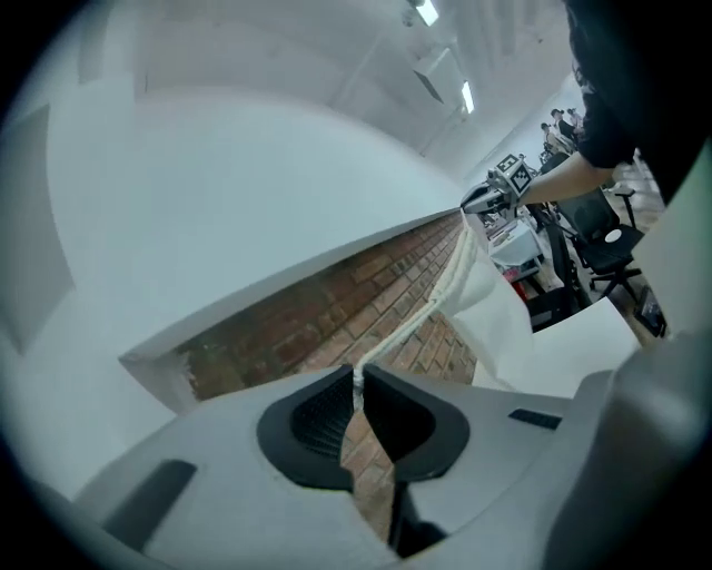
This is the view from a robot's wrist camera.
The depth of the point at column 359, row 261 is 562 mm.
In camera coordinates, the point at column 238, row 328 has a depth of 296 mm.
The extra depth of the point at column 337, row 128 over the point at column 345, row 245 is 532 mm.
